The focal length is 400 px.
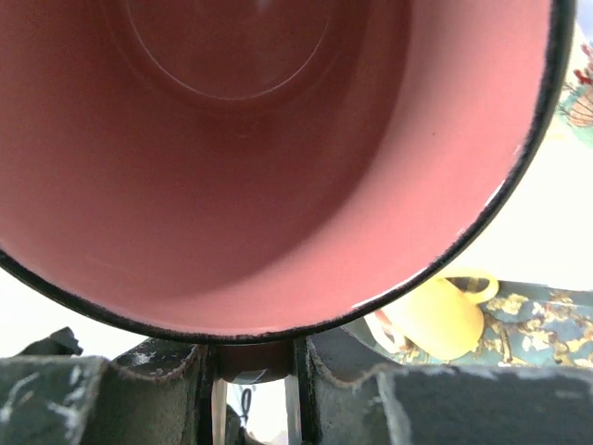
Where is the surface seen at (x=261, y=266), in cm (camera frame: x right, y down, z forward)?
(-0.8, 1.0, 9.5)

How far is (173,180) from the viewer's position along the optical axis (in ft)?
0.367

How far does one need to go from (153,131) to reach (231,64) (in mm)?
40

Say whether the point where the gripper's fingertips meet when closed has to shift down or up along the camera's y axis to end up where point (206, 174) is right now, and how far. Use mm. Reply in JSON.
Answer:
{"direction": "up", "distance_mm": 36}

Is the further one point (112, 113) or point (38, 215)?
point (112, 113)

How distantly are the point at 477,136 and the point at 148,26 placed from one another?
0.111 meters

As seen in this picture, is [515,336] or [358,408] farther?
[515,336]

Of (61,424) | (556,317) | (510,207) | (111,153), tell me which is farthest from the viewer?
(510,207)

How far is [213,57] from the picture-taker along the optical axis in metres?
0.139

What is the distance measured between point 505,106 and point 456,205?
20mm

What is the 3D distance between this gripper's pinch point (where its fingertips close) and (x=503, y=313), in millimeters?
390

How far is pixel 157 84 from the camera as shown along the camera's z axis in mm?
134

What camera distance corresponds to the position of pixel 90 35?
0.110 m

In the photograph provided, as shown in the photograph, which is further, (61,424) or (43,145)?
(43,145)

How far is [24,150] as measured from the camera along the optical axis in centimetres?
7.9

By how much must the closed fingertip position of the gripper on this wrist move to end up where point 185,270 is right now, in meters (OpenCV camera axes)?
(-0.012, -0.010, -0.057)

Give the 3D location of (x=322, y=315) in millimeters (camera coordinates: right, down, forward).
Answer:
(5, 18, 80)

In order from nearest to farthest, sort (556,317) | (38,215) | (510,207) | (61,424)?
(61,424)
(38,215)
(556,317)
(510,207)

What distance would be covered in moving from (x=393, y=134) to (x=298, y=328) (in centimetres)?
5.4

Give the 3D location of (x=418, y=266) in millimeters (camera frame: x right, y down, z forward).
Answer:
(23, 8, 78)

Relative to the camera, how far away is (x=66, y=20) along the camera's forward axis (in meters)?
0.098

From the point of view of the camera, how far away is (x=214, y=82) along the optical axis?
5.57 inches

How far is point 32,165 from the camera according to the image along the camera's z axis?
0.080m

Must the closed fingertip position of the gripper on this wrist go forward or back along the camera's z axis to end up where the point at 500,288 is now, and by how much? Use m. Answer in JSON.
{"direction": "forward", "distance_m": 0.313}

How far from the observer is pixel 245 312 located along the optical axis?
8.3cm

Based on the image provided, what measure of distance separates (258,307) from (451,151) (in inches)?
2.04

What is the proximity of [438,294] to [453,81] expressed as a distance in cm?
37.9
